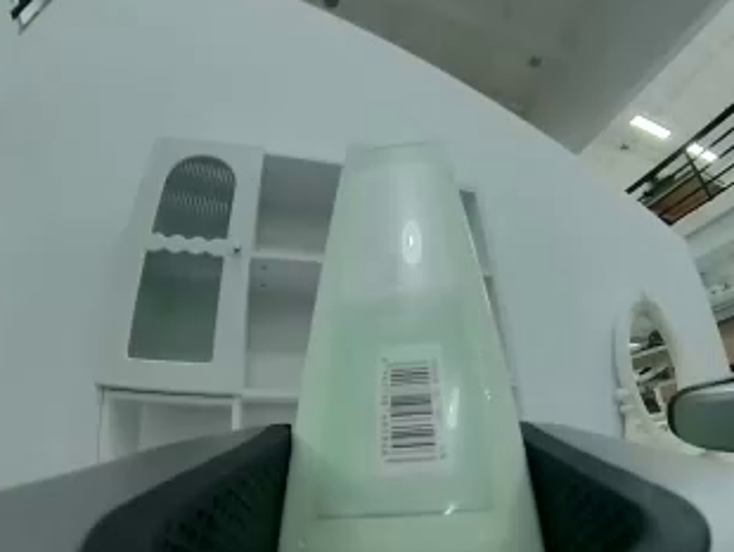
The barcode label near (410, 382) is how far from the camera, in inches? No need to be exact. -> approximately 3in
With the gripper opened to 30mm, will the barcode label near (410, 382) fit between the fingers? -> yes
